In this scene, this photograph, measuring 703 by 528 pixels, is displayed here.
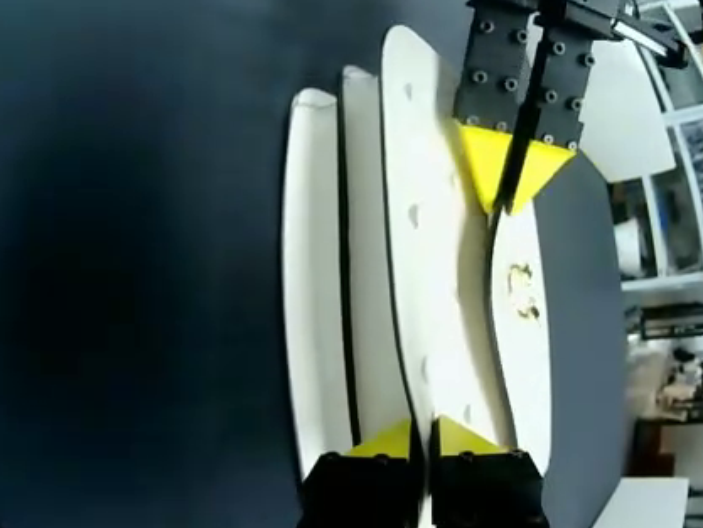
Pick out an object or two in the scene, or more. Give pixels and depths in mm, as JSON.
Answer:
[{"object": "bag", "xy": [422, 238], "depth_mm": 116}]

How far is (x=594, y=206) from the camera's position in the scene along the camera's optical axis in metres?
0.440

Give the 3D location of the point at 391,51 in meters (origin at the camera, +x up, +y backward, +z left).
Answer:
(0.083, -0.122, -0.012)

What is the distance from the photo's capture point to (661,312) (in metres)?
1.963

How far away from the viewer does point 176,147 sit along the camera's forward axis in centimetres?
12.0

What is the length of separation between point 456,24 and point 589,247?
323 millimetres

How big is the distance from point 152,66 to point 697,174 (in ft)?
9.015

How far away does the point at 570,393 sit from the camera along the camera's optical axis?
0.295 metres

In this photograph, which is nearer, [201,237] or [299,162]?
[201,237]

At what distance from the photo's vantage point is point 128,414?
3.76 inches

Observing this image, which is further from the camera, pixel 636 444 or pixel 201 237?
pixel 636 444

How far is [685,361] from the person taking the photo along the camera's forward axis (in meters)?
2.374

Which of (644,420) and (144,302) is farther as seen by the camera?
(644,420)

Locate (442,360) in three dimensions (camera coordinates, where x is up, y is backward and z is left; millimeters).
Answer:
(-31, -110, -29)

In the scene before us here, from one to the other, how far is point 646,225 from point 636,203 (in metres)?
0.201

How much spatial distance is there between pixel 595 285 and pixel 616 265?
6.49 inches

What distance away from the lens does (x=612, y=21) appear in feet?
0.290

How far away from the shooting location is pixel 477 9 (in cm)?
10.6
